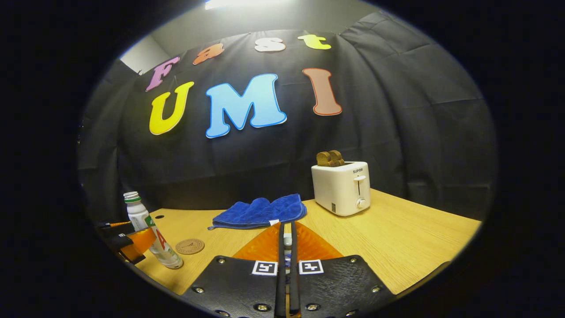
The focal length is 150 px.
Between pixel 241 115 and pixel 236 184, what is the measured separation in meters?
0.348

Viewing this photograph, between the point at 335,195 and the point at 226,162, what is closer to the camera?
the point at 335,195

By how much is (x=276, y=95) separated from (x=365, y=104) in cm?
48.1

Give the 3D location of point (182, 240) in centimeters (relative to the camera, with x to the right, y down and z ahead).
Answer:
(-28.7, 25.4, 26.5)

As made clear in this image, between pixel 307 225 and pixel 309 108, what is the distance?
22.21 inches

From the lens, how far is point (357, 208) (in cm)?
33.3

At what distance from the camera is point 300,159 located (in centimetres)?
61.0

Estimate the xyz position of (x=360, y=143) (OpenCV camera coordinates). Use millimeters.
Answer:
(400, -115, 645)

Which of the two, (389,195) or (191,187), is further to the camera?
(191,187)

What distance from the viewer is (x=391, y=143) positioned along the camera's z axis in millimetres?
506

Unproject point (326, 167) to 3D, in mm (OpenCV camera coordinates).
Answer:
(134, 15, 422)

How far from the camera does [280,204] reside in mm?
466

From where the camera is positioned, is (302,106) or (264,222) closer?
(264,222)

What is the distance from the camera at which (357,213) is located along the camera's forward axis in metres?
0.342

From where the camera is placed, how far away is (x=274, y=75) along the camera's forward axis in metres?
0.606

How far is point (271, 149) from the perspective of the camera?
0.594 metres

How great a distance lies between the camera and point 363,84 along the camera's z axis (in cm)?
59.9

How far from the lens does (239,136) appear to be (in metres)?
0.578

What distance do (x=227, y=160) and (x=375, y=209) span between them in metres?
0.591

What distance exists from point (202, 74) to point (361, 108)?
3.061 ft

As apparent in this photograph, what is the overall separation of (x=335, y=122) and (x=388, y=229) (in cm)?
57.9
